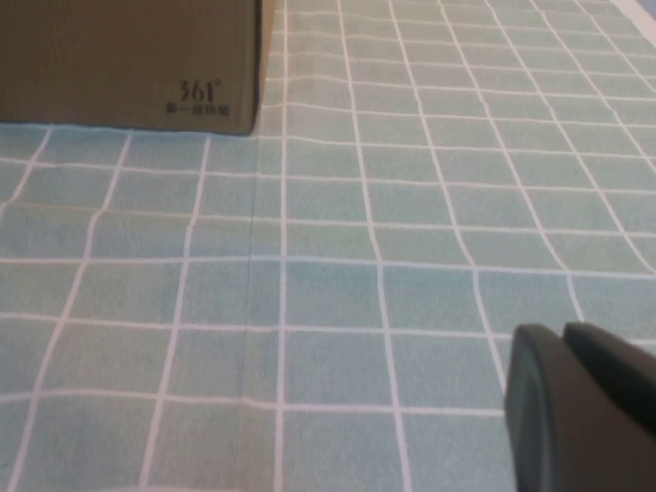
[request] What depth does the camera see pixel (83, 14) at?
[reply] 35.2 cm
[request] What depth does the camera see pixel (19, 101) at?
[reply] 39.1 cm
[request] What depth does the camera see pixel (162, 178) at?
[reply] 37.2 cm
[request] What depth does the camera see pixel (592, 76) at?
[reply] 51.6 cm
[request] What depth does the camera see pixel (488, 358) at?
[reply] 29.1 cm
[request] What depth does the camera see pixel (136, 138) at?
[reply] 40.2 cm
